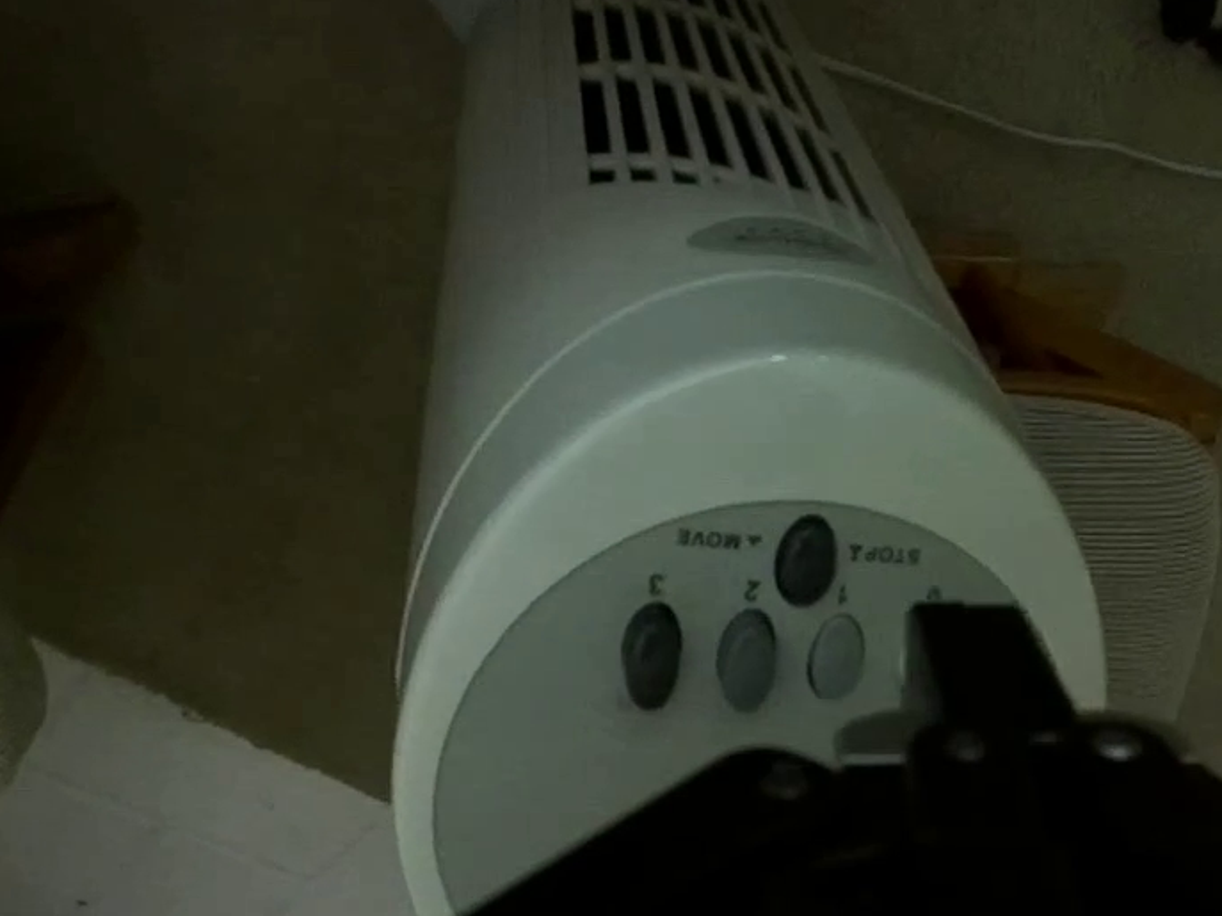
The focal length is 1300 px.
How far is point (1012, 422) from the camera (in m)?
0.260
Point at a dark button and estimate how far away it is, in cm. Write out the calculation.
Position in the image: (811, 546)
Endpoints: (806, 516), (806, 605)
Size in the image = 605 - 516 = 89 px
Actual size: about 1.8 cm
Distance from the camera = focal length * actual size / size in the image = 1300 * 1.8 / 89 = 26.3 cm
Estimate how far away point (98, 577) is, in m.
1.121
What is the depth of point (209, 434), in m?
1.067
